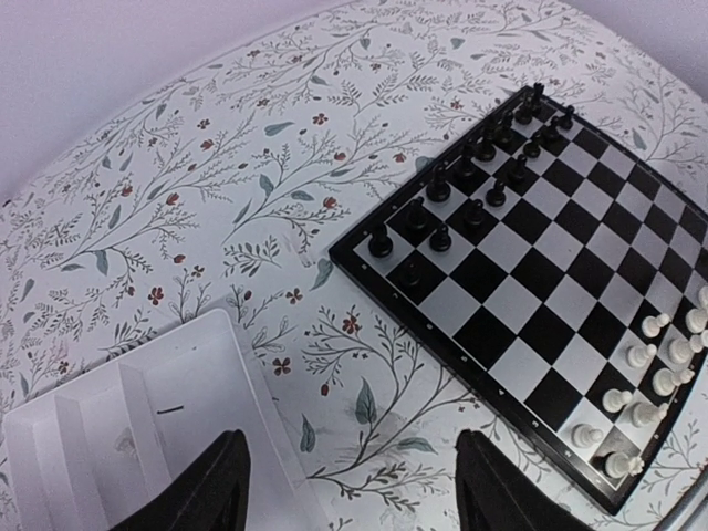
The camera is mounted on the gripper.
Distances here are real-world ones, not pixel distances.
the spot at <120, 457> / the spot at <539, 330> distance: 33.1 cm
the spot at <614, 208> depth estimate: 26.3 cm
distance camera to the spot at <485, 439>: 8.4 cm
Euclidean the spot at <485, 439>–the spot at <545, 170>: 27.2 cm
